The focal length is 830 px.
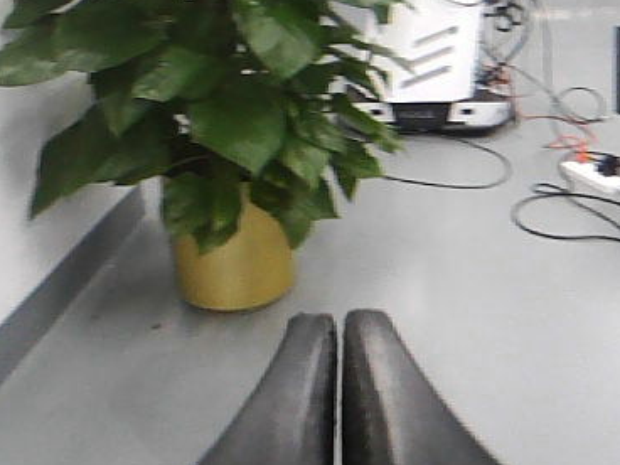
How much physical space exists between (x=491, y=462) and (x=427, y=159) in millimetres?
2833

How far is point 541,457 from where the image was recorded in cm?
151.4

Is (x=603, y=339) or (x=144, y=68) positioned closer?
(x=144, y=68)

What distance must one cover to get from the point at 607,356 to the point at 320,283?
0.693m

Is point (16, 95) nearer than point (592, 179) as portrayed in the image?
Yes

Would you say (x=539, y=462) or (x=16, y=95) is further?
(x=16, y=95)

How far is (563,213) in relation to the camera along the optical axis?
2425mm

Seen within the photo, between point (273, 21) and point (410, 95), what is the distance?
61.15 inches

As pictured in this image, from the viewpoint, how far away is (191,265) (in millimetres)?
1943

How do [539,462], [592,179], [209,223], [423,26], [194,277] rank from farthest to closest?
[423,26] → [592,179] → [194,277] → [209,223] → [539,462]

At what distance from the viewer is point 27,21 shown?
1672 millimetres

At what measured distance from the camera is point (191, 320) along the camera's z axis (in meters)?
1.972

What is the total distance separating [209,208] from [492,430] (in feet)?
2.278

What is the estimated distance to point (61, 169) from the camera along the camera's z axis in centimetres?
177.4

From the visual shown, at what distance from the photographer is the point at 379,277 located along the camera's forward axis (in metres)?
2.126

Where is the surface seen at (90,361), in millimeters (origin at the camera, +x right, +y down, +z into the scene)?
(-469, 274, 1841)

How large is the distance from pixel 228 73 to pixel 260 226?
399 millimetres

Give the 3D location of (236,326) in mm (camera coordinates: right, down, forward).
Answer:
(-165, 213, 1940)

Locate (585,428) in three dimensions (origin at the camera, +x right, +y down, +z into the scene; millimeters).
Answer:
(510, 361, 1572)

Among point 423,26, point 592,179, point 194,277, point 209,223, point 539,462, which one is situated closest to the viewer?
point 539,462

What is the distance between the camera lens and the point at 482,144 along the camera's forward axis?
297.9 cm

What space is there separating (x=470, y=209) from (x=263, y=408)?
2434 millimetres

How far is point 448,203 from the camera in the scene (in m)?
2.530
